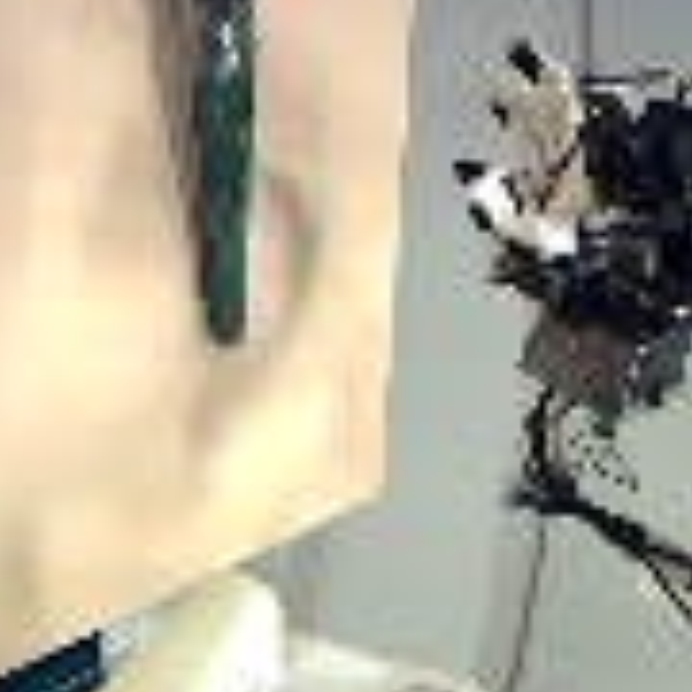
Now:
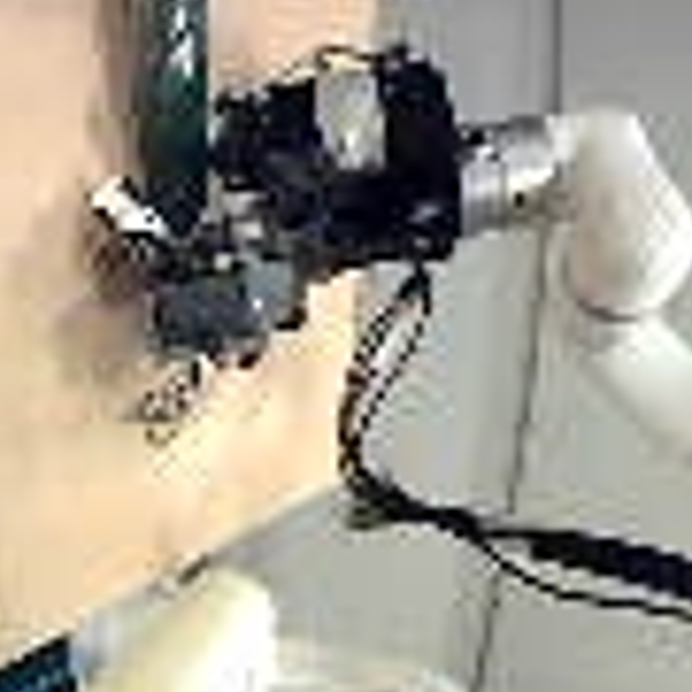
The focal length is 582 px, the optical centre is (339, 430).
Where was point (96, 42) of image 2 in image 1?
[148, 51]
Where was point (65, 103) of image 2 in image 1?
[119, 108]
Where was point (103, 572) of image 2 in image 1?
[143, 573]
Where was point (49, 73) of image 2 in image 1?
[103, 81]
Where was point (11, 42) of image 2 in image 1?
[67, 50]
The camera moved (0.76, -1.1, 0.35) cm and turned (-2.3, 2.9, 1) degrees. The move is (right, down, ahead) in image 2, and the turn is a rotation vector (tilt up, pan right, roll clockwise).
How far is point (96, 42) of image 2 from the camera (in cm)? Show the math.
Match in image 1: (148, 51)
Lens distortion: too large to triangulate
Depth ≈ 30.0 cm
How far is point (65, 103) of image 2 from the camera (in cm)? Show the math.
Match in image 1: (119, 108)
Lens distortion: too large to triangulate
Depth ≈ 29.4 cm
